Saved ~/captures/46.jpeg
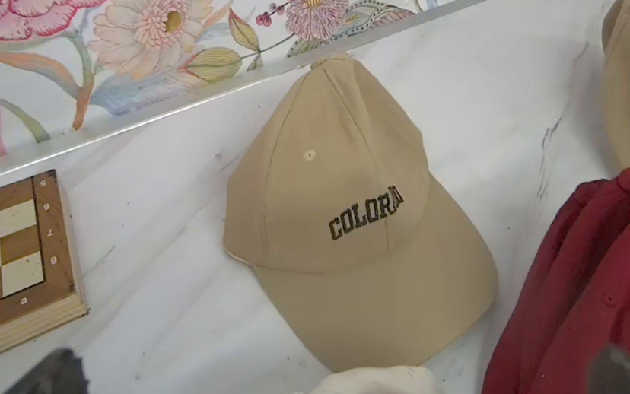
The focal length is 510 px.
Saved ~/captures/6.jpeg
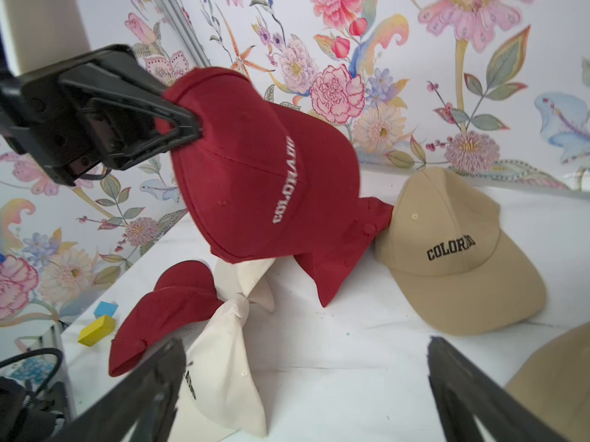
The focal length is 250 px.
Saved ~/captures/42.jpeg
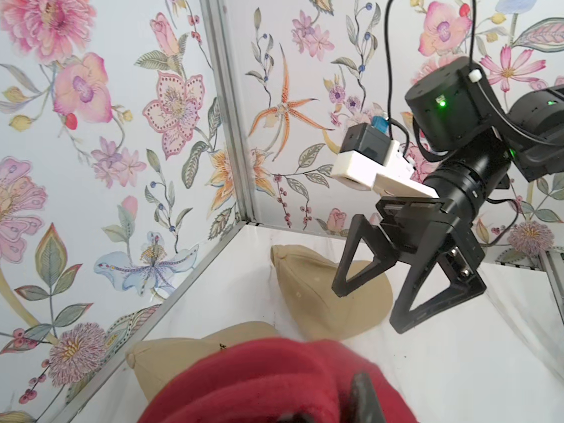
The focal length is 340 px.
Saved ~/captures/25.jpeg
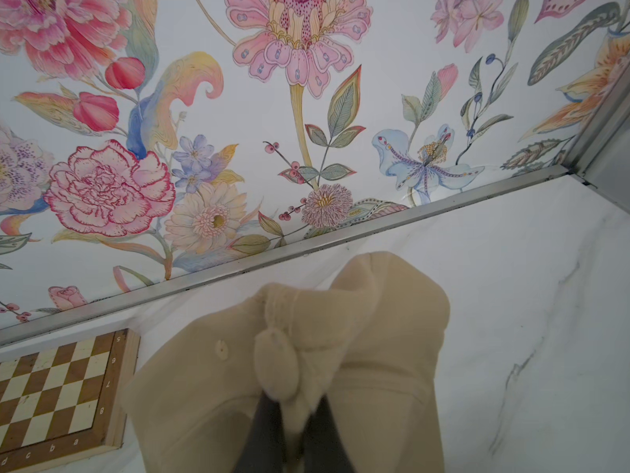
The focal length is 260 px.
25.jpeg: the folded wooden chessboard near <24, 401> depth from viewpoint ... 286 mm
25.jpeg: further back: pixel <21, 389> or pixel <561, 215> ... Pixel <561, 215>
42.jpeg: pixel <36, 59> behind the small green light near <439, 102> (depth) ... 227 mm
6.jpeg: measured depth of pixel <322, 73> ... 550 mm
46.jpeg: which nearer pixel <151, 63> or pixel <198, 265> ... Pixel <198, 265>
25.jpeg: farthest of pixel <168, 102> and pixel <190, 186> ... Pixel <190, 186>
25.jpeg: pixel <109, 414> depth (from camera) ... 274 mm
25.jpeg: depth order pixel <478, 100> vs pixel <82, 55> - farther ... Pixel <478, 100>
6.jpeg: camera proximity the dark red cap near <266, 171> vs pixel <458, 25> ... The dark red cap near <266, 171>
